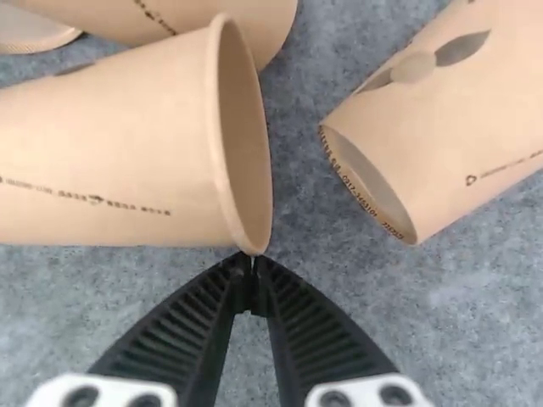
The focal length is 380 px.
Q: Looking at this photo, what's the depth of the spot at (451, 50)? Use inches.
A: About 4.5 inches
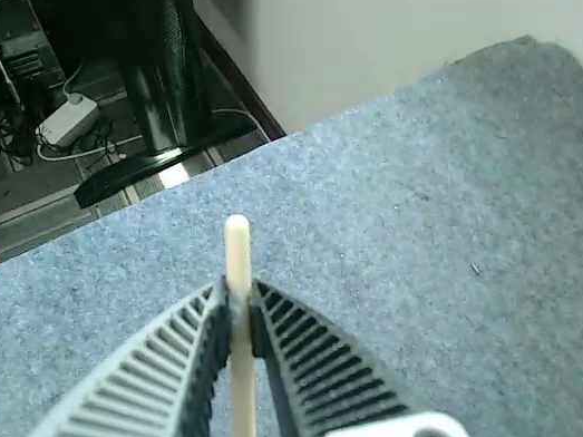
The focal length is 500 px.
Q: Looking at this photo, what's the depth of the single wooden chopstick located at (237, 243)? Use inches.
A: About 4.9 inches
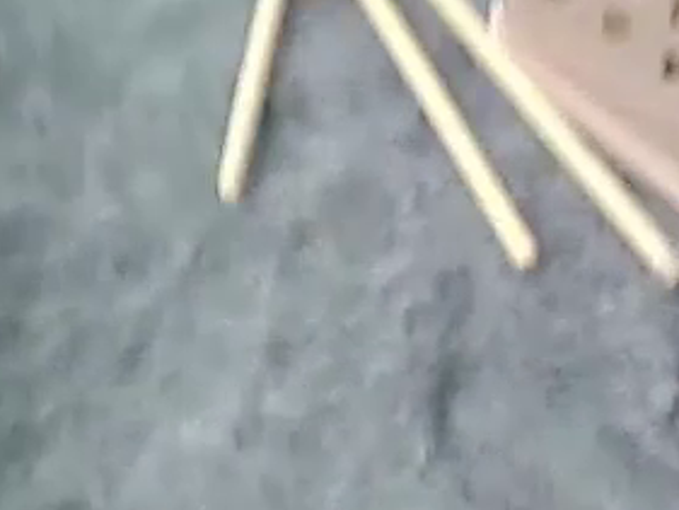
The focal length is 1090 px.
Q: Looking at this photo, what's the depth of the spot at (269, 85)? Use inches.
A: About 10.3 inches
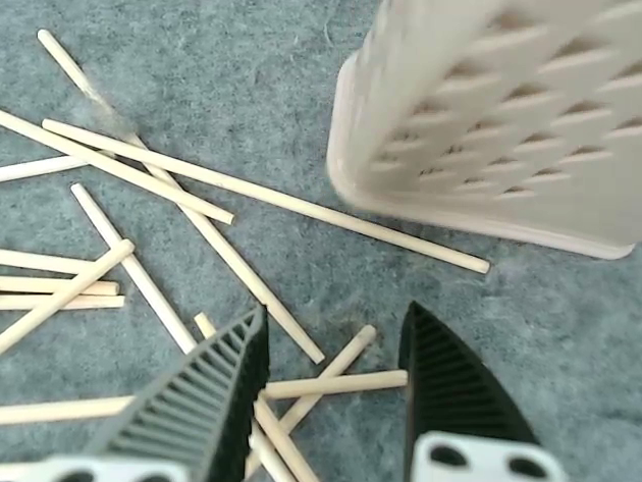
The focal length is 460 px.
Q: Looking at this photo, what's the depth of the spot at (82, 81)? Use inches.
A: About 8.6 inches
